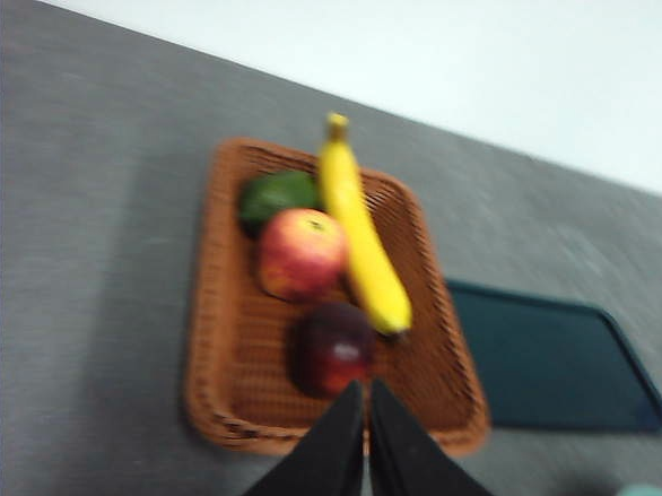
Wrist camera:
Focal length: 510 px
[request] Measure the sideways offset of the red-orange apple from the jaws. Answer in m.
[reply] The left/right displacement of the red-orange apple relative to the tool tip is 0.050 m left.
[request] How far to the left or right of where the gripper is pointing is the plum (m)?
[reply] Measured left/right from the fingertips, the plum sits 0.023 m left.
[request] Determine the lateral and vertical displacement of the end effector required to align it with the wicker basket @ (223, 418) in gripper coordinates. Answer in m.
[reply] In gripper coordinates, pointing the fingers straight at the wicker basket @ (223, 418) calls for a shift of 0.077 m left and 0.097 m down.
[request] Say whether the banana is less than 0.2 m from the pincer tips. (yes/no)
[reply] No.
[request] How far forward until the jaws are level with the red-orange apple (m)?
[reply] In the gripper's forward direction, the gap from the tips to the red-orange apple measures 0.248 m.
